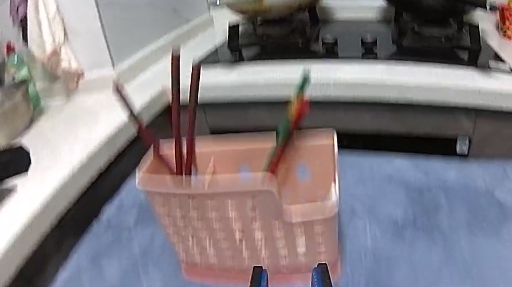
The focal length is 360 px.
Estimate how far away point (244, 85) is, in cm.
71.4
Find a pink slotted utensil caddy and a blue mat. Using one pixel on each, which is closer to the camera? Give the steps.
Pink slotted utensil caddy: at (240, 230), depth ≈ 33.2 cm
Blue mat: at (457, 264), depth ≈ 37.1 cm
Compare the depths: 33.2 < 37.1
Closer: pink slotted utensil caddy
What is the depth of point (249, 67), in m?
0.777
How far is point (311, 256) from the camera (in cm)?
35.8
